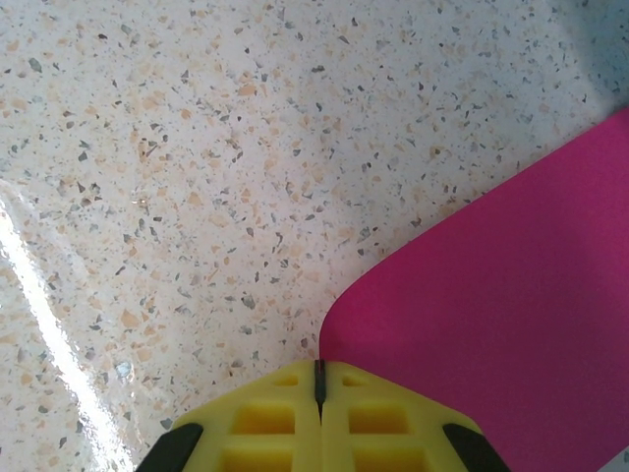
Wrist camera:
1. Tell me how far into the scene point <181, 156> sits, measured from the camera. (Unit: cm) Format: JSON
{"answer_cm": 11.4}
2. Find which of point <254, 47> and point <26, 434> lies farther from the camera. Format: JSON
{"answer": "point <254, 47>"}
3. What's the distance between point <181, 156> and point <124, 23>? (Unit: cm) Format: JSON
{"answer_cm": 4.4}
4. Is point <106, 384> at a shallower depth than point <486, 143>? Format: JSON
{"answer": true}
